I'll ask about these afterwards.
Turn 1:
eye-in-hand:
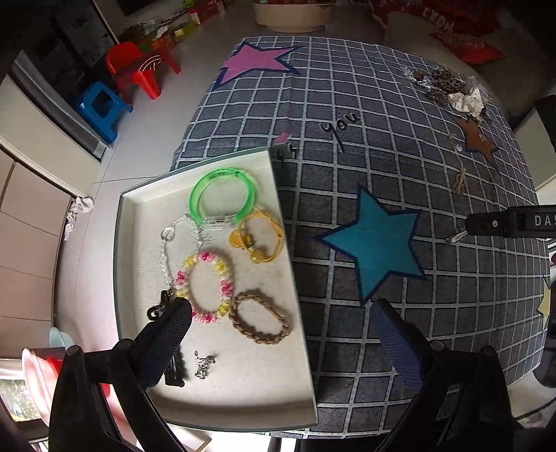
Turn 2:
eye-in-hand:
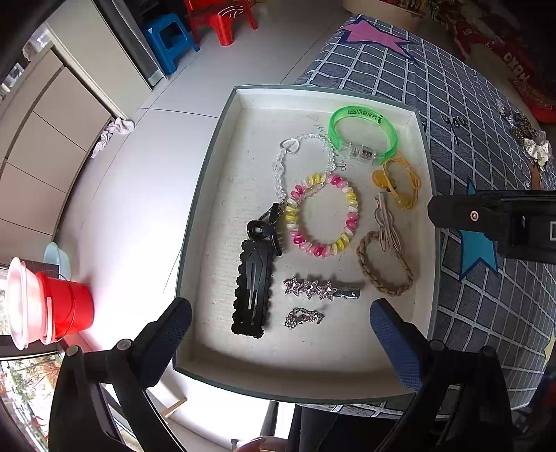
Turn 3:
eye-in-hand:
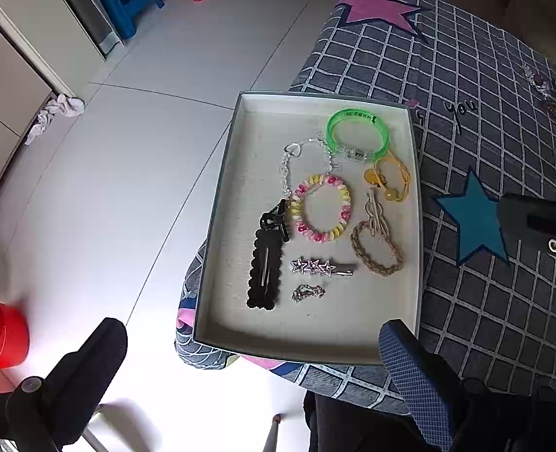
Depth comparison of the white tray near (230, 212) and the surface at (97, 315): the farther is the surface at (97, 315).
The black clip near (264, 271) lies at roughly 11.7 inches from the camera.
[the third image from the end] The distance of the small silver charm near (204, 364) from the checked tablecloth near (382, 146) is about 13.4 inches.
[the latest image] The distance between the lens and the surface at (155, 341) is 32.2 inches.
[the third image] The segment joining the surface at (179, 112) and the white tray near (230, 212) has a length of 35.4 inches.
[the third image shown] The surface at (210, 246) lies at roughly 11.4 inches from the camera.
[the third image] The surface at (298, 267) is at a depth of 11.7 inches.
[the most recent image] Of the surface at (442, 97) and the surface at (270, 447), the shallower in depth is the surface at (442, 97).
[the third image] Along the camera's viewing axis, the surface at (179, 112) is 41.4 inches out.
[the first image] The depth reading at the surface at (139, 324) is 8.1 inches.
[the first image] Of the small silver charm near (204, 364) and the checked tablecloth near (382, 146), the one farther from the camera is the checked tablecloth.
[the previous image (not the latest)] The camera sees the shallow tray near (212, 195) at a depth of 7.5 inches.
